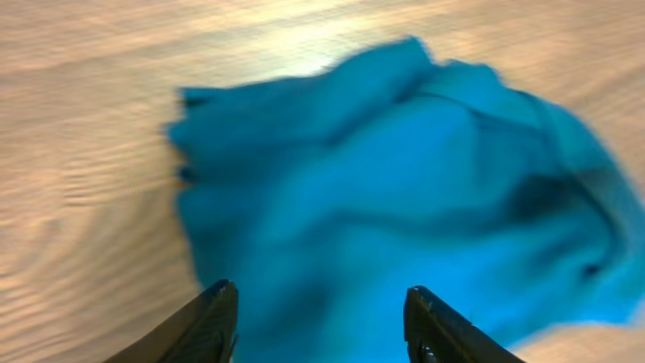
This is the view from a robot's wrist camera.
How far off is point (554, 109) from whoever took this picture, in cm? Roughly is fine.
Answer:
24
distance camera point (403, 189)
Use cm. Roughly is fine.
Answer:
21
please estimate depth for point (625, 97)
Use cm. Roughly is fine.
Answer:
27
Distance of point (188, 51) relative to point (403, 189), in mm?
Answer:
164
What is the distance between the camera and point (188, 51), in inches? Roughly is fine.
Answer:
8
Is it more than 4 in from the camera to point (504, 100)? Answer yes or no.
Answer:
Yes.
